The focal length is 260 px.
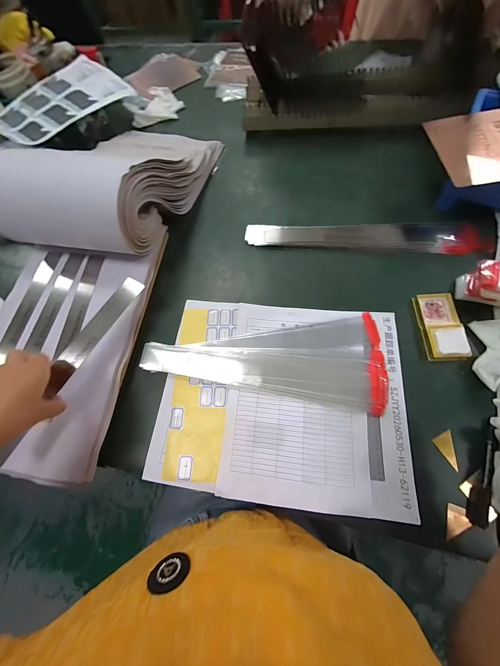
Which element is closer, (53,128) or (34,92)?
(53,128)

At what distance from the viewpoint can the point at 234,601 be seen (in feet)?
0.636

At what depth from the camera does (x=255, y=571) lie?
0.213 meters

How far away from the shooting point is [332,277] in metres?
0.451

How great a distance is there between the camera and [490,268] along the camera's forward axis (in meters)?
0.367

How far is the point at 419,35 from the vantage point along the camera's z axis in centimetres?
65.2

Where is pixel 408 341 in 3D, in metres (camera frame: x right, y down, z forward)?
(0.252, 0.013, 0.405)

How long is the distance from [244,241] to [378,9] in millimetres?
781

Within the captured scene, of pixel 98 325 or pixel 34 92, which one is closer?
pixel 98 325

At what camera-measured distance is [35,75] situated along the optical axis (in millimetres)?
651

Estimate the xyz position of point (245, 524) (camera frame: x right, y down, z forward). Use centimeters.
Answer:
(-0.6, 23.9, 31.8)

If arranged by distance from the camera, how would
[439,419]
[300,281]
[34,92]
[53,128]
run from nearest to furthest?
[439,419]
[300,281]
[53,128]
[34,92]

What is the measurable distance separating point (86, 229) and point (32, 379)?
0.342 meters

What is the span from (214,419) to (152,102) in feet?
2.605

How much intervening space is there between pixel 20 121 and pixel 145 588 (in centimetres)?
85.9

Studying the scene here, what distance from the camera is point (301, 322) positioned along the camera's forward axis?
1.415 feet

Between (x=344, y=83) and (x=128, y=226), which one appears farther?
(x=344, y=83)

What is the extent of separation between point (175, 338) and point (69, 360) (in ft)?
0.497

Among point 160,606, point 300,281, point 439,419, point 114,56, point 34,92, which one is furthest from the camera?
point 114,56

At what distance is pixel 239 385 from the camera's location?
1.320 ft

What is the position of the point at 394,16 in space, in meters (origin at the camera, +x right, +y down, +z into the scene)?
(0.363, -0.794, 0.640)

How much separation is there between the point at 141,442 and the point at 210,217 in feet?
1.434

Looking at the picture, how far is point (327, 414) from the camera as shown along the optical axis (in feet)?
1.231
